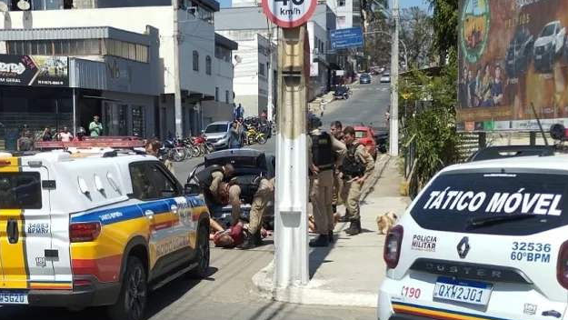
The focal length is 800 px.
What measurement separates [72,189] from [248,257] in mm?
5725

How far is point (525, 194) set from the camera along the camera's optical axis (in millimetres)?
4949

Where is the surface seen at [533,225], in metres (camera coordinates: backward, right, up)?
(-4.74, 1.45, -0.38)

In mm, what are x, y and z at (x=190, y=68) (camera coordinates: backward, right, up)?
(-52043, -6062, 5907)

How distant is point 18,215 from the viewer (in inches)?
290

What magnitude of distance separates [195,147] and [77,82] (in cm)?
633

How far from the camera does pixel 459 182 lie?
537 cm

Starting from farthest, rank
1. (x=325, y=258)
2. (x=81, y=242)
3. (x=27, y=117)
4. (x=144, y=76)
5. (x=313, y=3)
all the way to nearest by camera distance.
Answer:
(x=144, y=76)
(x=27, y=117)
(x=325, y=258)
(x=313, y=3)
(x=81, y=242)

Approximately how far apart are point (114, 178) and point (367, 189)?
15.2 meters

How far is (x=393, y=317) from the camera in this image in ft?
17.4

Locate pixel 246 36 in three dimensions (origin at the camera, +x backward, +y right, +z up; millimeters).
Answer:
(-73014, -3382, 11122)

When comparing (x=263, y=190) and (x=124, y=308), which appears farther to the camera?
(x=263, y=190)

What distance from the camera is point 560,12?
491 inches

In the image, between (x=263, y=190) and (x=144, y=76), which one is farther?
(x=144, y=76)

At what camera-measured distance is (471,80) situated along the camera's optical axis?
15.7 m

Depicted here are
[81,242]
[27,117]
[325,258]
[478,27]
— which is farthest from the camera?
[27,117]

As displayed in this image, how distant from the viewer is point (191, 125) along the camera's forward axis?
56479 mm

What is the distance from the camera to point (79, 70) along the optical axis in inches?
1483

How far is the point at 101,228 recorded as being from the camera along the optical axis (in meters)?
7.48

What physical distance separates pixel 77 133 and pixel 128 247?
3017 cm

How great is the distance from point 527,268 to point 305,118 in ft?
18.0

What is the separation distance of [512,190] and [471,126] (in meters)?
10.8

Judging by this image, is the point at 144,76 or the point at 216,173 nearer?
the point at 216,173
